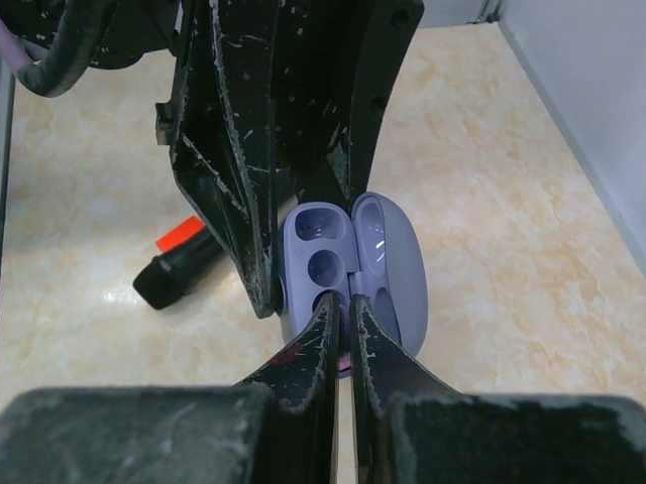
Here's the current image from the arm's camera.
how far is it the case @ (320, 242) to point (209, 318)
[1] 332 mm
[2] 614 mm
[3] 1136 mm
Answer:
1
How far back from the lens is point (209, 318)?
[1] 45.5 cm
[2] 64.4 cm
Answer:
1
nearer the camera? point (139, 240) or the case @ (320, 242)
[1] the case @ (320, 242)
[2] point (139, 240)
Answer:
1
